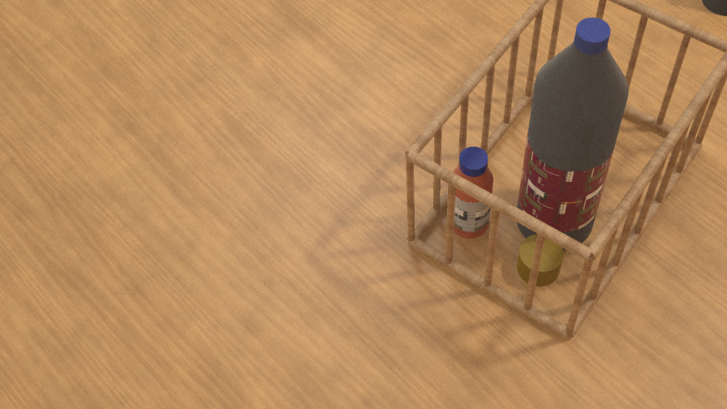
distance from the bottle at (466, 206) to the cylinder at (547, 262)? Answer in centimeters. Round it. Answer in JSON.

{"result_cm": 11}

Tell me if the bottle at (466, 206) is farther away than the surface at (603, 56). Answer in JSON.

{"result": true}

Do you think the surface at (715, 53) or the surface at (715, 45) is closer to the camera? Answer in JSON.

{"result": "surface at (715, 45)"}

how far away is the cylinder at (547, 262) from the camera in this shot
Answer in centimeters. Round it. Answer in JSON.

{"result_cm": 107}

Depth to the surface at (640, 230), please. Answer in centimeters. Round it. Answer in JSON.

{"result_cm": 110}

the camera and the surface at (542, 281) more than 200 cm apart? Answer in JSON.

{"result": false}

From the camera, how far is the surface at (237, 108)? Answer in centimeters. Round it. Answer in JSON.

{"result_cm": 125}

